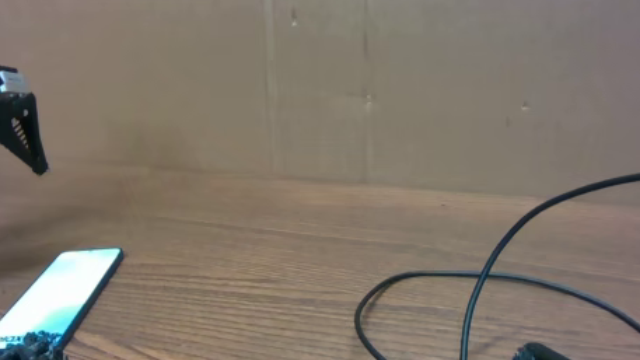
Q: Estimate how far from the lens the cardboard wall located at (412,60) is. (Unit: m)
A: 0.581
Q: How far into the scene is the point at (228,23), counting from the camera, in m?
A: 0.643
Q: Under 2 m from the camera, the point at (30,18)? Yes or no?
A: yes
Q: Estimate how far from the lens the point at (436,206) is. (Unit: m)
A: 0.573
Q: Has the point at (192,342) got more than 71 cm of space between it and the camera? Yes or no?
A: no
